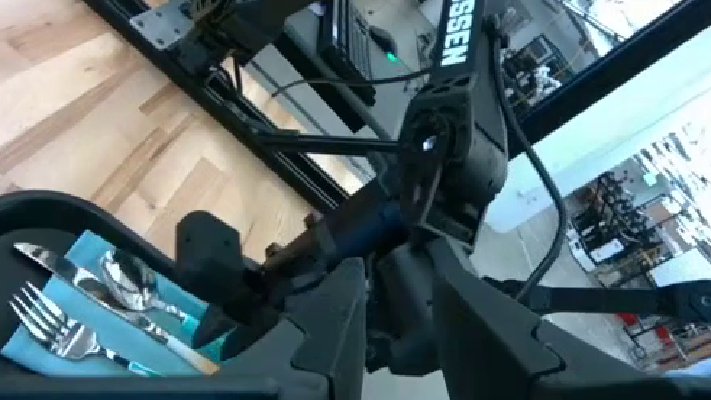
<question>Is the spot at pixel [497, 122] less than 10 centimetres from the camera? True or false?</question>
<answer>false</answer>
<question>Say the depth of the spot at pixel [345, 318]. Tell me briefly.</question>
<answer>Approximately 7.5 centimetres.</answer>
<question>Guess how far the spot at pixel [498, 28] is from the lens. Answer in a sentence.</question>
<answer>Its depth is about 32.1 centimetres.</answer>
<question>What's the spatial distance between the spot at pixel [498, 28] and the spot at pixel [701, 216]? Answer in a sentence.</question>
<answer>My estimate is 502.0 centimetres.</answer>
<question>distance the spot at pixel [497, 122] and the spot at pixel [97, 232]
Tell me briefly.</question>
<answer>Looks like 33.4 centimetres.</answer>
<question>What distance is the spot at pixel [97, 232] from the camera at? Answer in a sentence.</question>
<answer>The depth is 39.7 centimetres.</answer>
